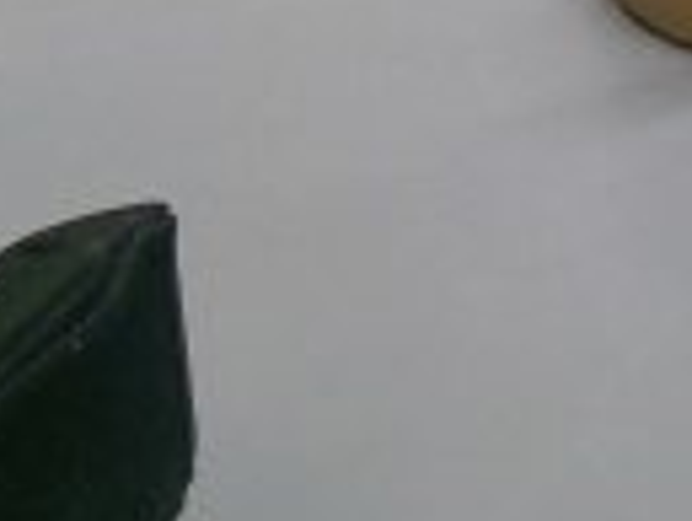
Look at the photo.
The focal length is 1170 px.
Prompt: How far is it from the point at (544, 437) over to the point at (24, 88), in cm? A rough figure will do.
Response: roughly 17 cm

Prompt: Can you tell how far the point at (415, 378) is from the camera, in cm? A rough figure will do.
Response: I'd estimate 23 cm.

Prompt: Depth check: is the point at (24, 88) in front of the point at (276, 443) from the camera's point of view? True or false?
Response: False.

